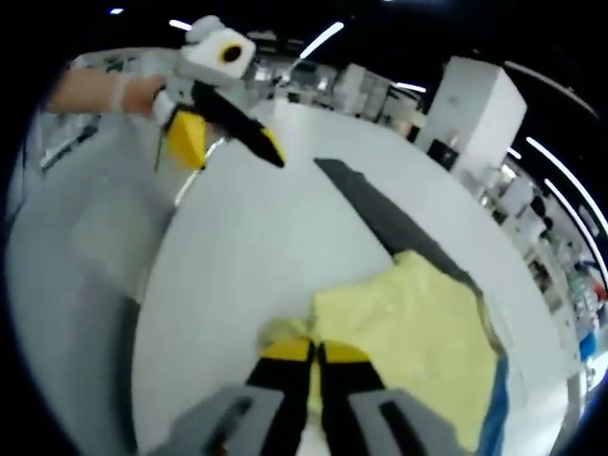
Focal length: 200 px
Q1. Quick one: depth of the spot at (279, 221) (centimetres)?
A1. about 27.7cm

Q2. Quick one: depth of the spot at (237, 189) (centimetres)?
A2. about 31.1cm

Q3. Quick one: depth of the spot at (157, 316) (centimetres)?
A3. about 14.6cm

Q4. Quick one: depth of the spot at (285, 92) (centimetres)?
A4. about 389.4cm

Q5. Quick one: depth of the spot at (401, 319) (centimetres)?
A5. about 19.8cm

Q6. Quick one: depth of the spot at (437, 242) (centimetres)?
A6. about 34.1cm

